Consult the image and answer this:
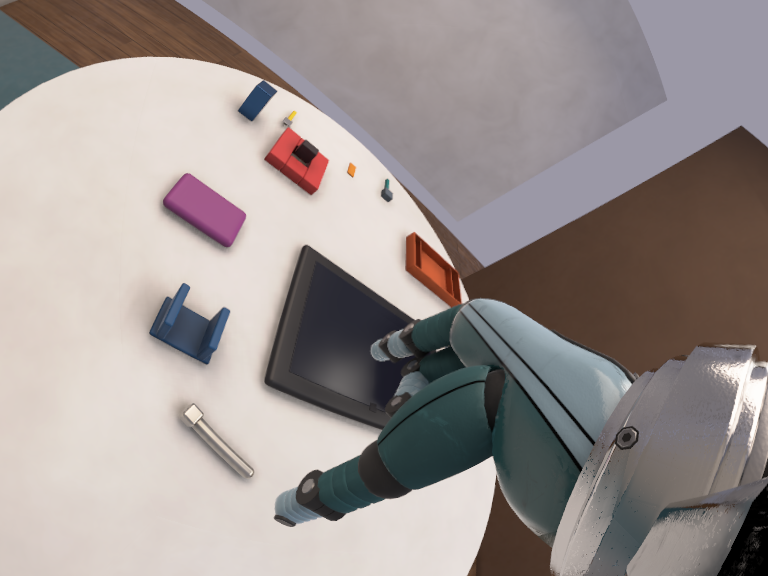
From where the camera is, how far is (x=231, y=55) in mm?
1665

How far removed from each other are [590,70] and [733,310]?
2.068 metres

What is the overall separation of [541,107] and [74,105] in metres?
2.934

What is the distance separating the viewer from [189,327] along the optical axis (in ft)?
0.851

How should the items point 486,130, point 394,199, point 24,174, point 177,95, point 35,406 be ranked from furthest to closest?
point 486,130 > point 394,199 > point 177,95 > point 24,174 > point 35,406

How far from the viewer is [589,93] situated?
210.2 centimetres

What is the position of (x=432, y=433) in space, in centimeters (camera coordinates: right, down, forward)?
(1.2, 3.5, 7.5)

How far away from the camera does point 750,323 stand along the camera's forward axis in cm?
94.6

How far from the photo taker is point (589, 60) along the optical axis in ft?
6.185

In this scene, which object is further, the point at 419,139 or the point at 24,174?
the point at 419,139

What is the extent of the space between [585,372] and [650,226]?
2.319 meters

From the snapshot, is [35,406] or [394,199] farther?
[394,199]

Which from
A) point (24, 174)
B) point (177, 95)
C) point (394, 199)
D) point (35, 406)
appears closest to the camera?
point (35, 406)

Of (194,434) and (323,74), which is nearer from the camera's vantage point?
(194,434)

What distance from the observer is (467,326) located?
0.342 feet

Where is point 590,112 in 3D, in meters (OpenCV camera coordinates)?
(1.764, -1.499, 2.229)

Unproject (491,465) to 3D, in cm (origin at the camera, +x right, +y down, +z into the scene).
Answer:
(19.5, 32.3, 53.3)

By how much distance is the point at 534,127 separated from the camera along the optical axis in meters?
2.438

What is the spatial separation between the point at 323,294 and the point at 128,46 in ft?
6.134

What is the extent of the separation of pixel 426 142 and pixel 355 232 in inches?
97.07

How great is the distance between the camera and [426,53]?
2.070 meters

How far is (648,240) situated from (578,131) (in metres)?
1.324

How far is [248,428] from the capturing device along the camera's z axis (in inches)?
10.46
